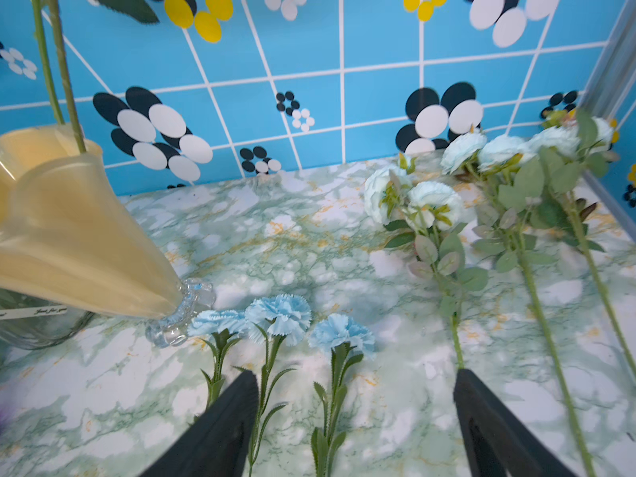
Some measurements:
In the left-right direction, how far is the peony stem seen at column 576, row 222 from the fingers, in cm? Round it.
right by 29cm

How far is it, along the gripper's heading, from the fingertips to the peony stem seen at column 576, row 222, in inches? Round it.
10in

